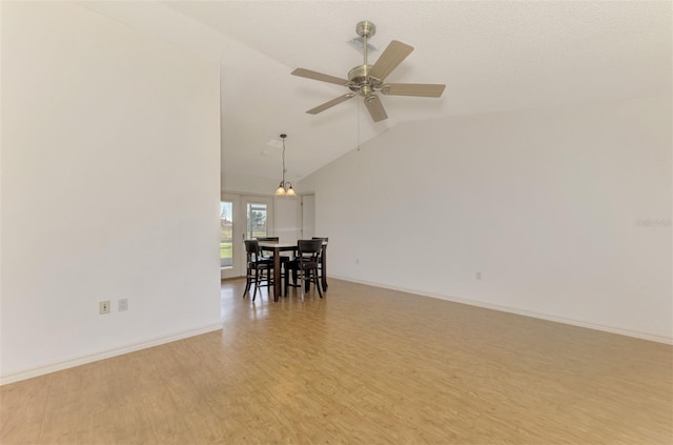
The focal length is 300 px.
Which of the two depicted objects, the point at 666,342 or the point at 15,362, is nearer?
the point at 15,362

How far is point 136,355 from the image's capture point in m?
2.74

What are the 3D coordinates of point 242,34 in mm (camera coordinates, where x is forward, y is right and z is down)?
(3023, -953, -1906)

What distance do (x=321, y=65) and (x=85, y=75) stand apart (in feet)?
7.33

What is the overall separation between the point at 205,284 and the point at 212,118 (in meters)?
1.89

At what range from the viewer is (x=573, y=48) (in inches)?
106

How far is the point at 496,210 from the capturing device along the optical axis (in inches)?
169

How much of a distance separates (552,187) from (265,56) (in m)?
3.85

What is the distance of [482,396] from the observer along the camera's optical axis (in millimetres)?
2102

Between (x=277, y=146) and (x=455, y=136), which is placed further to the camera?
(x=277, y=146)

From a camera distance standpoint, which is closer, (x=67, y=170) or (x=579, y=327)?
(x=67, y=170)

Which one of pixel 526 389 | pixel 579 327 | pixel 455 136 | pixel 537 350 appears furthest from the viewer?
pixel 455 136

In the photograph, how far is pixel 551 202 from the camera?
12.4 ft

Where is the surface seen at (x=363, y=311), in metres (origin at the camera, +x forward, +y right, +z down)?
(4.13, 0.37, 1.24)

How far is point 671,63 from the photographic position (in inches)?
106

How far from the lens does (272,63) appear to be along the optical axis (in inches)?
140

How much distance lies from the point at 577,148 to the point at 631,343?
2.20 m

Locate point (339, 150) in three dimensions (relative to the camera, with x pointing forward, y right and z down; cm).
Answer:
(632, 6, -151)

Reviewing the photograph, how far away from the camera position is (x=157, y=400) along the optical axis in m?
2.03

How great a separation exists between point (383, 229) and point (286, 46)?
356cm

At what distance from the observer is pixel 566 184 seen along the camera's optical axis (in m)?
3.67

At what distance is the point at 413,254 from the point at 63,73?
193 inches

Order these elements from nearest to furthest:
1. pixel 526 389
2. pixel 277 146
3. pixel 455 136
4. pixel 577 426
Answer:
pixel 577 426 < pixel 526 389 < pixel 455 136 < pixel 277 146
